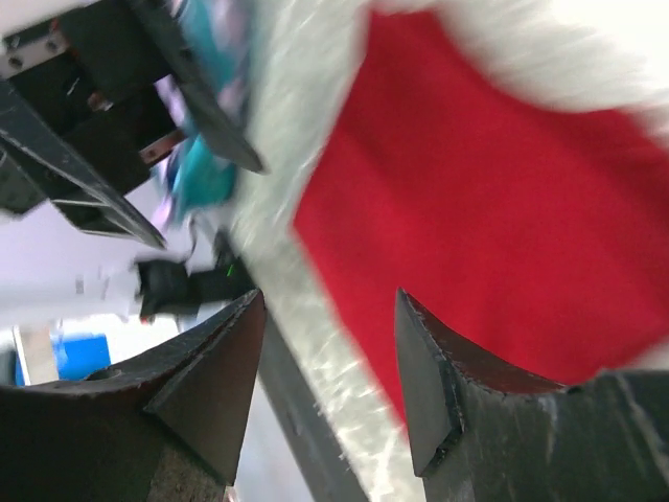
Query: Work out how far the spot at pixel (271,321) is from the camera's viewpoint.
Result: approximately 21.8 in
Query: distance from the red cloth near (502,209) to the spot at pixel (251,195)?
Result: approximately 16.2 in
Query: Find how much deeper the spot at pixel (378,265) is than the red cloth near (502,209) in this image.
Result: approximately 3.4 in
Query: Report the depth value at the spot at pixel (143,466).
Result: approximately 2.5 in
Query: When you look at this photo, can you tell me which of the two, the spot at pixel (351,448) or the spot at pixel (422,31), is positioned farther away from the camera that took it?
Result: the spot at pixel (351,448)
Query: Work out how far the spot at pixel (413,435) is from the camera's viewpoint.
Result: approximately 4.2 in
